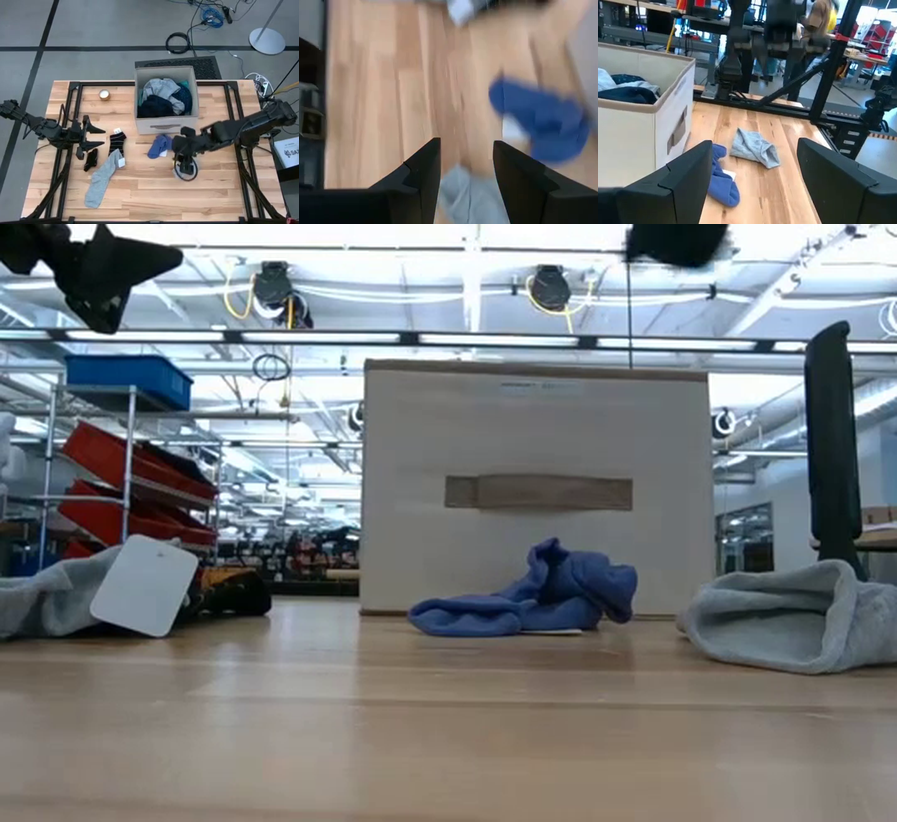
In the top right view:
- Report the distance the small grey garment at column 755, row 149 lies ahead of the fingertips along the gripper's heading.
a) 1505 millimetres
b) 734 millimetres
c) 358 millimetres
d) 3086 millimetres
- c
